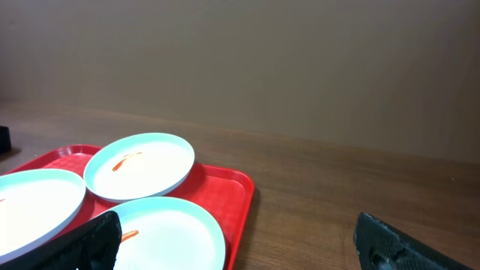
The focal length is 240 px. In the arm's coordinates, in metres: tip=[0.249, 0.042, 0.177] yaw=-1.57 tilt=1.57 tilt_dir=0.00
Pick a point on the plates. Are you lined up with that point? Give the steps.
Plates: at (139, 165)
Spot straight below the gripper: below the picture
Error right in the picture ≈ -0.173 m
Error up in the picture ≈ 0.304 m
Picture right, in the arm's axes = (cos(yaw), sin(yaw)) = (cos(-1.57), sin(-1.57)) = (0.001, -1.000)
Picture up, in the arm's axes = (-sin(yaw), cos(yaw)) = (1.000, 0.001)
Move = error right · picture right + error up · picture up = -0.173 · (0.001, -1.000) + 0.304 · (1.000, 0.001) = (0.304, 0.173) m
Target = tip + move = (0.249, 0.042) + (0.304, 0.173) = (0.553, 0.215) m
Length of the move = √(0.304² + 0.173²) = 0.350 m
Lined up (within 0.02 m)? 0.350 ≥ 0.02, so no
